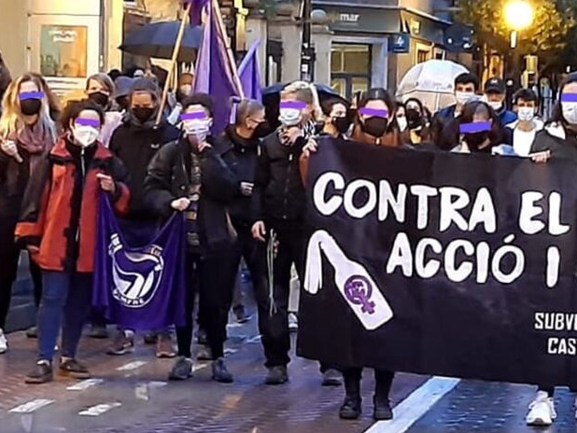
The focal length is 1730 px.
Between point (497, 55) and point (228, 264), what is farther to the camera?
point (497, 55)

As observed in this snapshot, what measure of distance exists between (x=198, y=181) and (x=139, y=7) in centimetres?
1872

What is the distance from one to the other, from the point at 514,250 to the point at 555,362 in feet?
2.10

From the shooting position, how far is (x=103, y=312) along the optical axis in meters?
11.4

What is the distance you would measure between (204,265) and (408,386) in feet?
4.94

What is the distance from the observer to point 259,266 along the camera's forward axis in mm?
10785

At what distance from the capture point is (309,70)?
2414 centimetres

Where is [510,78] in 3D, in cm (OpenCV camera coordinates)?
(608, -378, 4724)

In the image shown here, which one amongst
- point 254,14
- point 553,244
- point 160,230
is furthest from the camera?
point 254,14

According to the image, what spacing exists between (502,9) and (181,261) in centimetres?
4117

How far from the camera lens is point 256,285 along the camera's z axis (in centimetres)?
1081

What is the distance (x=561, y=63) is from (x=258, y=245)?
50.0 m

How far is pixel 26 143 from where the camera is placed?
1127cm

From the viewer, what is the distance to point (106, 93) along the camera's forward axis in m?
12.9

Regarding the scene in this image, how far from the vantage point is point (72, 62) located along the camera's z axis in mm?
23215

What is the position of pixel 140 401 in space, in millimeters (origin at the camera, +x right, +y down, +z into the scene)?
(-851, 1071, 10137)

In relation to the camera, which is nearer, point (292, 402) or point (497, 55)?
point (292, 402)

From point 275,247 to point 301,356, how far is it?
129cm

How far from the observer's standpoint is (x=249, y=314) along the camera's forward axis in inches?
573

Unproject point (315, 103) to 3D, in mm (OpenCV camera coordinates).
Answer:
(171, -726, 11105)

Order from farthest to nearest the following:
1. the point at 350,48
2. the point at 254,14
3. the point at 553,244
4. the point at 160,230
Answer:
the point at 350,48
the point at 254,14
the point at 160,230
the point at 553,244

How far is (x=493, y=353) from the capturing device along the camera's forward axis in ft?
30.2

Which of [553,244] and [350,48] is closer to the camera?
[553,244]
